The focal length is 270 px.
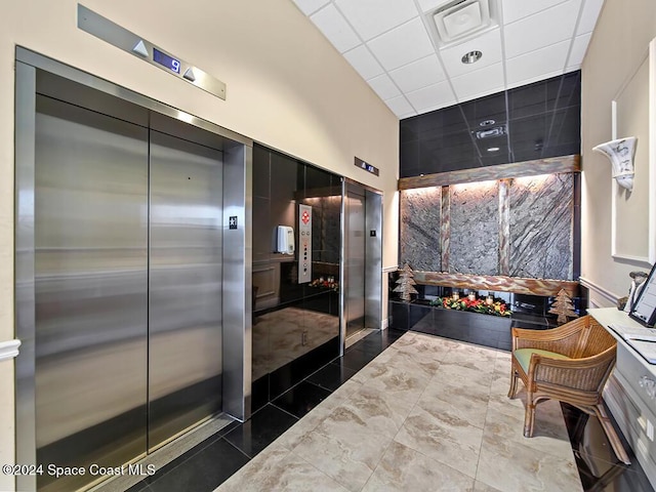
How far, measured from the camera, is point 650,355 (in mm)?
1168

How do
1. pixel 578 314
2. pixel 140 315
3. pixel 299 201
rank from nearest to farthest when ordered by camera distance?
pixel 140 315, pixel 299 201, pixel 578 314

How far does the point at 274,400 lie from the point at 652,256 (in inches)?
125

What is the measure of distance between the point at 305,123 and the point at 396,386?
120 inches

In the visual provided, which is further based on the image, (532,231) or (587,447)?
(532,231)

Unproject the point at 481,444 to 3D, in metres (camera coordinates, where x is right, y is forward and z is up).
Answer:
(1.19, 2.07, -1.54)

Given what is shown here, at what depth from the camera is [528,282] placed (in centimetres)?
407

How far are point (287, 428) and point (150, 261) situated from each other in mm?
1743

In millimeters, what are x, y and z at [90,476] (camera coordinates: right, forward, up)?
(-1518, 1697, -1472)

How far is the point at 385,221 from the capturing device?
15.8 ft

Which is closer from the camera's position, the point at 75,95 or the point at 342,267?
the point at 75,95

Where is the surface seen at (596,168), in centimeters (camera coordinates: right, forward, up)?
(312, 309, 90)

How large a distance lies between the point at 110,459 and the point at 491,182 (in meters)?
5.55

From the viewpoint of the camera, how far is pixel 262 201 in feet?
8.27

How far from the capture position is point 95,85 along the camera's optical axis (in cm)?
145

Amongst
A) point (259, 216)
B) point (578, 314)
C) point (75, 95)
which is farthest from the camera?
point (578, 314)

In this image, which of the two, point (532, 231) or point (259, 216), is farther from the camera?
point (532, 231)

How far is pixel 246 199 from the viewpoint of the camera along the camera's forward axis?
7.45ft

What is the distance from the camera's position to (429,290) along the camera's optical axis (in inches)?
194

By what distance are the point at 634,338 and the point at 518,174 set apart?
350 cm

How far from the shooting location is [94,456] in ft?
5.67

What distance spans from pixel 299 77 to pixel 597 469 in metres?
4.14

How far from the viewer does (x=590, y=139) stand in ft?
10.7
